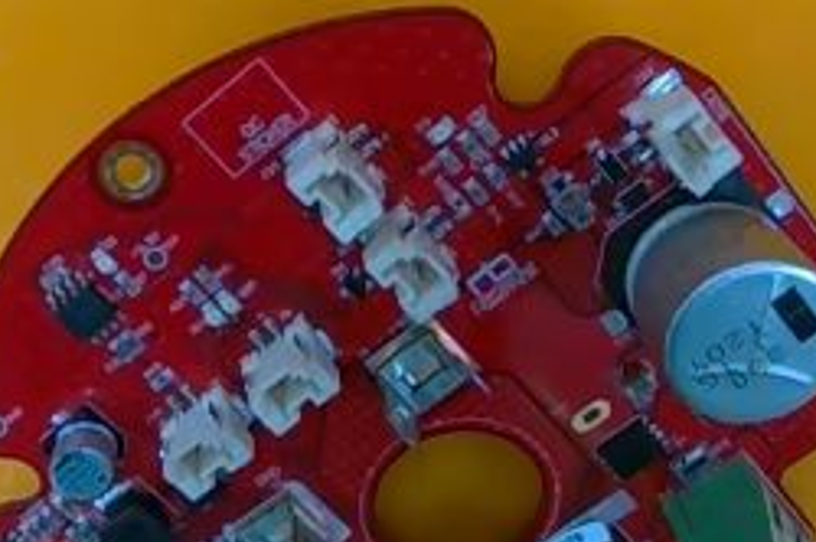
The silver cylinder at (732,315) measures 2.0 centimetres across.
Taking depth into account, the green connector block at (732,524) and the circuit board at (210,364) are 5.5 centimetres apart.
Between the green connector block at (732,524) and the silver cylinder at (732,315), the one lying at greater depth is the green connector block.
